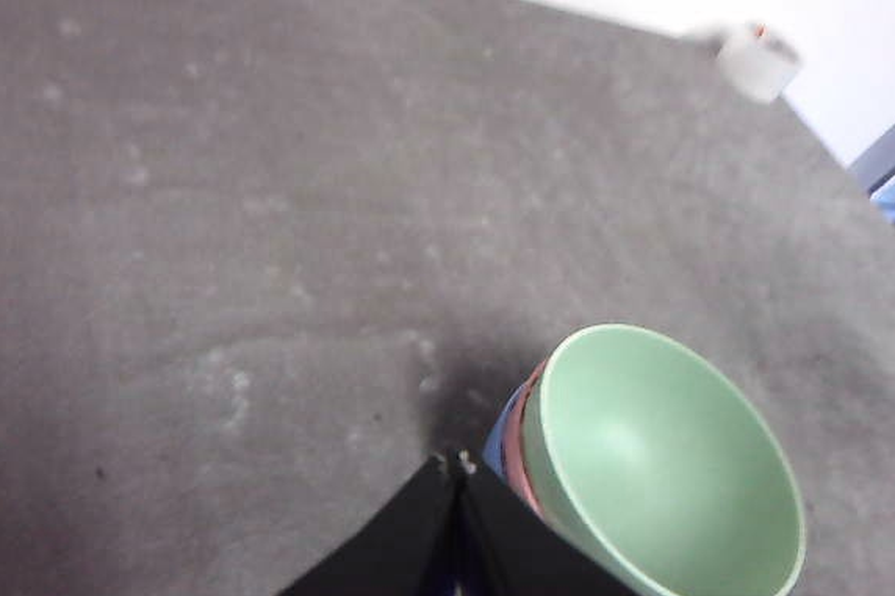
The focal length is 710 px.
<question>How far do I shift left or right to line up with the green bowl at pixel (662, 474)? (Unit: centimeters) Use signs: + is right.</question>
<answer>12.1</answer>
<question>After a 50cm push forward along its pointing axis, is the end effector still shy of the green bowl at pixel (662, 474)? Return a boolean.</question>
<answer>False</answer>
<question>How much up or down, in gripper terms, separates the jaws' aim from the green bowl at pixel (662, 474)? (Unit: centimeters) Use signs: + is down.</question>
<answer>15.8</answer>
